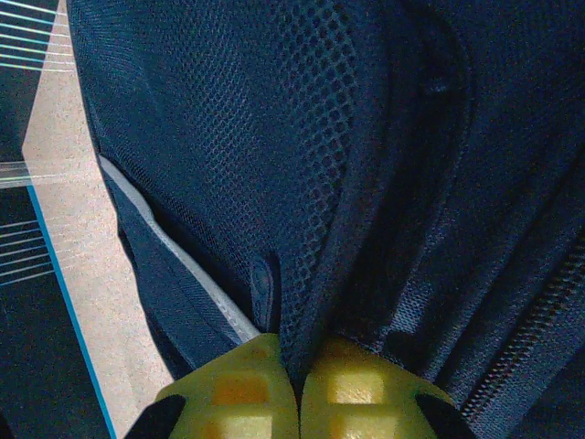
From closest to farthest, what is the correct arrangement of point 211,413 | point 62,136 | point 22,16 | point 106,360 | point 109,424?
1. point 211,413
2. point 22,16
3. point 62,136
4. point 106,360
5. point 109,424

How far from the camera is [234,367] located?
2.88 inches

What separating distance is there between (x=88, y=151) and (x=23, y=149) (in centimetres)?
33.8

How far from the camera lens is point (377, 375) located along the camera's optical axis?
7.0cm

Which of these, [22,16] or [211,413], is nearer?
[211,413]

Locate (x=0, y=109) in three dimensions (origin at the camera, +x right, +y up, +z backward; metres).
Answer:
(-0.453, 0.176, -0.547)

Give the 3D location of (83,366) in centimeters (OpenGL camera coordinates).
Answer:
(-42.0, -28.6, -70.8)

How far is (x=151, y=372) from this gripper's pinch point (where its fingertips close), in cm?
43.2

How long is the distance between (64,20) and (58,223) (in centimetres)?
33.0

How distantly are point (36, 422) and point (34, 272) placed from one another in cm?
27.3

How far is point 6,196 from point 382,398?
0.88 meters

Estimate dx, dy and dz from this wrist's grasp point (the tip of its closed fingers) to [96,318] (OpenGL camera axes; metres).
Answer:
(-0.315, -0.117, -0.471)

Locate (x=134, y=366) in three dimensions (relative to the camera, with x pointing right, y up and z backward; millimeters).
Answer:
(-219, -197, -490)

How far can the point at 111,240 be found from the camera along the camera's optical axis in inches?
17.76

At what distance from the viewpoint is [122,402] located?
0.57 m

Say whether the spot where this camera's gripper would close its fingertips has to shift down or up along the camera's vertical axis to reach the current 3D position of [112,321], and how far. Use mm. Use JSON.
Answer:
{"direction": "down", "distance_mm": 108}

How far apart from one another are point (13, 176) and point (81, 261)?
1.018 feet

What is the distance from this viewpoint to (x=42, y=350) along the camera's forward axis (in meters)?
0.67

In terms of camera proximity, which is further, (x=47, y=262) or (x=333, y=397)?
(x=47, y=262)

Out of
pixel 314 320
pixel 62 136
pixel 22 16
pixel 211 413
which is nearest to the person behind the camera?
pixel 211 413

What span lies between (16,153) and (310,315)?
2.693ft

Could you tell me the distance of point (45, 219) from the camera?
26.04 inches

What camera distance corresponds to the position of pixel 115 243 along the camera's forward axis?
0.44 metres

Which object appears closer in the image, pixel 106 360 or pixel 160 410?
pixel 160 410

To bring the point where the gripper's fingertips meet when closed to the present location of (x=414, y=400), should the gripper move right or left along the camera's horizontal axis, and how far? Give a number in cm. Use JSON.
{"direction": "right", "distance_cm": 1.9}

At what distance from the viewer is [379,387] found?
67mm

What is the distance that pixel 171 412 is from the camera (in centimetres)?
5.8
